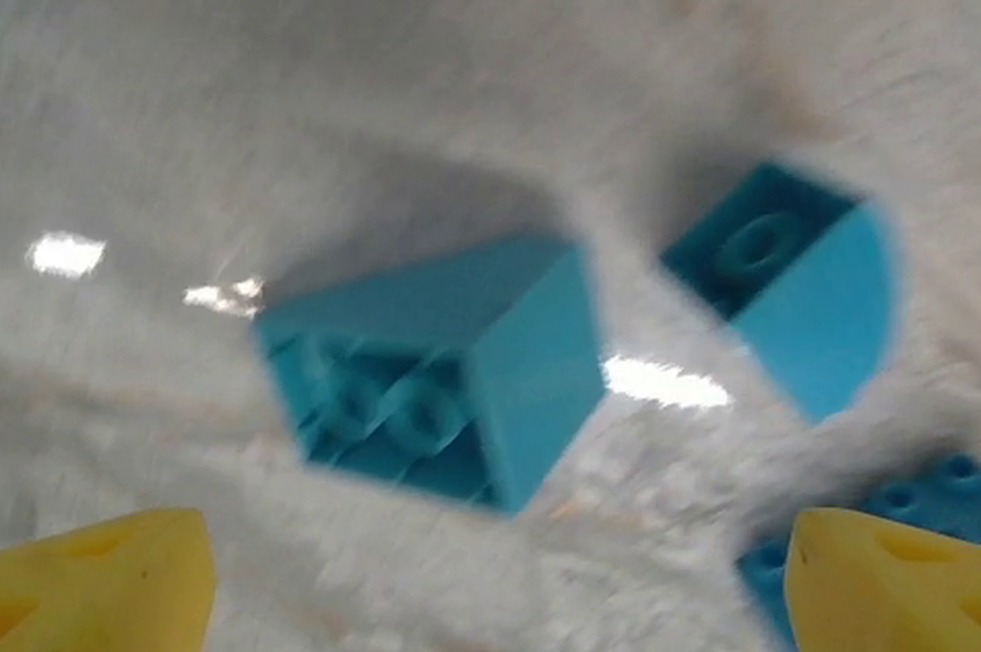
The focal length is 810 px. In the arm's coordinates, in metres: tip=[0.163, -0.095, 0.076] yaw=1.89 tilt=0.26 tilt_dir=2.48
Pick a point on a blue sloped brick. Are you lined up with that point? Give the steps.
Blue sloped brick: pixel (438, 372)
Going straight down, the gripper lands at: (450, 407)
Error right in the picture ≈ -0.001 m
Error up in the picture ≈ 0.006 m
Picture right, in the arm's axes = (cos(yaw), sin(yaw)) = (cos(1.89), sin(1.89)) = (-0.314, 0.949)
Picture up, in the arm's axes = (-sin(yaw), cos(yaw)) = (-0.949, -0.314)
Move = error right × picture right + error up × picture up = -0.001 × (-0.314, 0.949) + 0.006 × (-0.949, -0.314) = (-0.005, -0.003) m
Target = tip + move = (0.163, -0.095) + (-0.005, -0.003) = (0.158, -0.098) m
Distance to move = √((-0.005)² + (-0.003)²) = 0.006 m
Lined up (within 0.02 m)? 0.006 < 0.02, so yes
